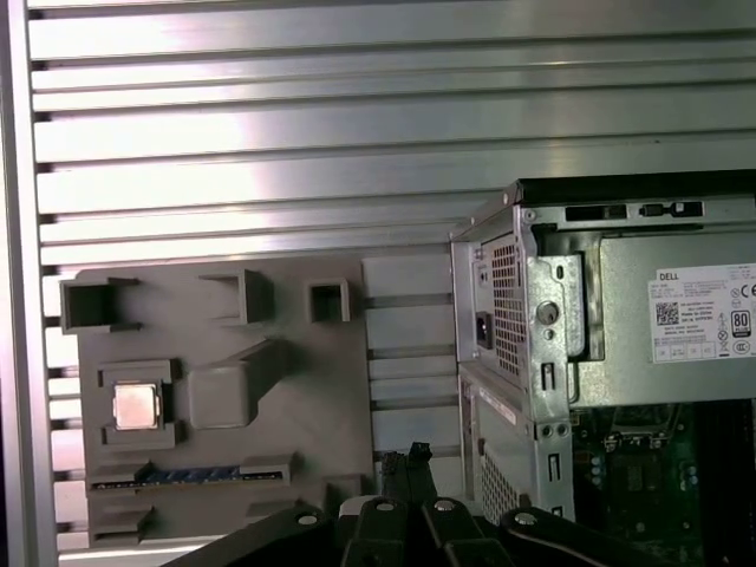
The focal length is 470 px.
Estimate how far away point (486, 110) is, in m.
0.369
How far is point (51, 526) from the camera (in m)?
0.361
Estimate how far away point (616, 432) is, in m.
0.348
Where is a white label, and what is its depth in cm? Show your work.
Position in the image: (702, 306)
Opposite edges: (701, 268), (706, 360)
Span in the image = sqrt((706 - 701)^2 + (360 - 268)^2) = 92 px
True span ≈ 4.2 cm
Distance from the camera = focal length * true span / span in the image = 470 * 4.2 / 92 = 21.5 cm
